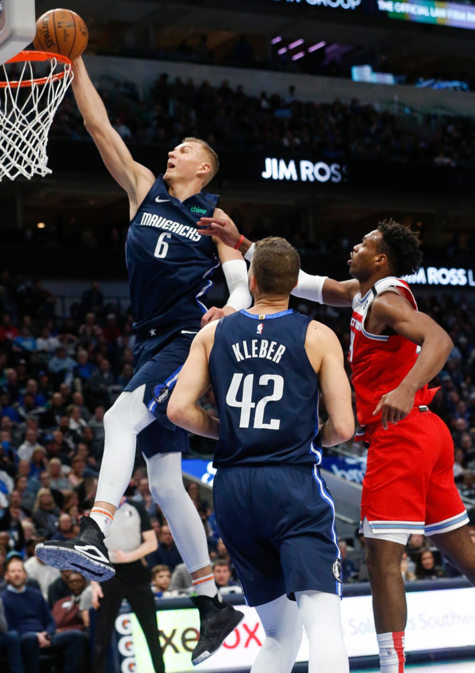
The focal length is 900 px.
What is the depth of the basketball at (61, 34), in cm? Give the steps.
Opposite edges: (34, 38), (88, 38)
Actual span ≈ 30.9 cm
Span in pixels = 88 − 34 = 54 px
Distance = focal length × actual span / span in pixels = 900 × 30.9 / 54 = 515.0 cm
